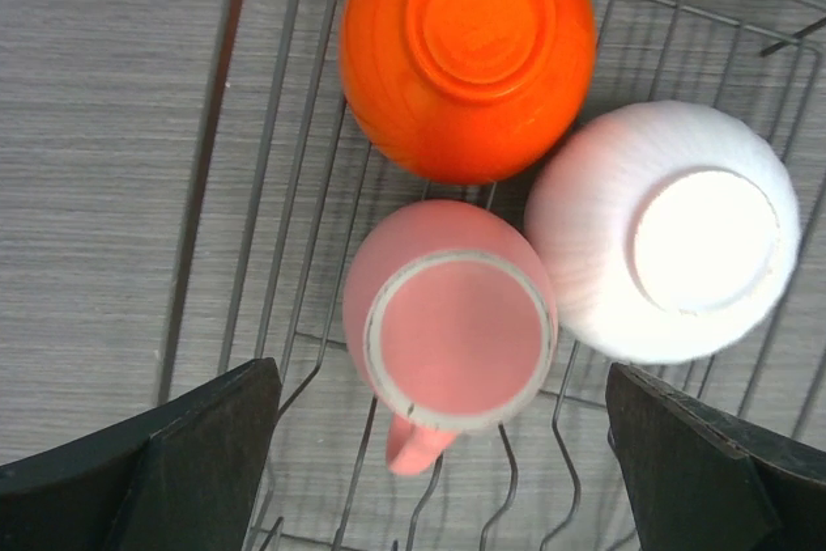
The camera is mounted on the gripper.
To hold on to the small white cup @ 664,227 with a single half-width crop, which side should I cut away, left or right?
A) right
B) left
B)
If I tell someone standing where the camera is to look right of the small white cup @ 664,227 to find the glossy pink ceramic mug @ 448,299, is that correct advice?
A) yes
B) no
B)
